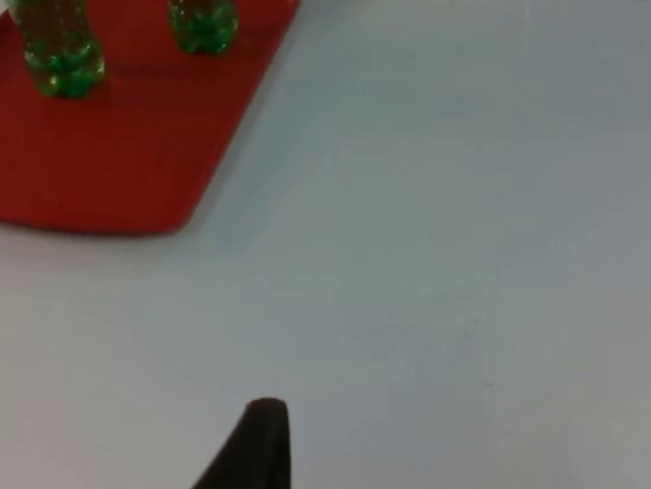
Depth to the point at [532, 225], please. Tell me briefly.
The depth of the point at [532, 225] is 52.3 centimeters.
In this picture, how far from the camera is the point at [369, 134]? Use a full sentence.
In this image, the depth of the point at [369, 134] is roughly 58.8 centimeters.
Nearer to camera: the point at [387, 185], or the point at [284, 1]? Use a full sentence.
Between the point at [387, 185] and the point at [284, 1], the one more in the foreground is the point at [387, 185].
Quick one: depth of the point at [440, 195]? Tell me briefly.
The depth of the point at [440, 195] is 54.2 centimeters.
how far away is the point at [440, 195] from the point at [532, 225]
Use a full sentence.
Taking depth into account, the point at [532, 225] and the point at [440, 195] are 6.9 centimeters apart.
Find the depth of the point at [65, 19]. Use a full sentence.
The camera sees the point at [65, 19] at a depth of 56.5 centimeters.
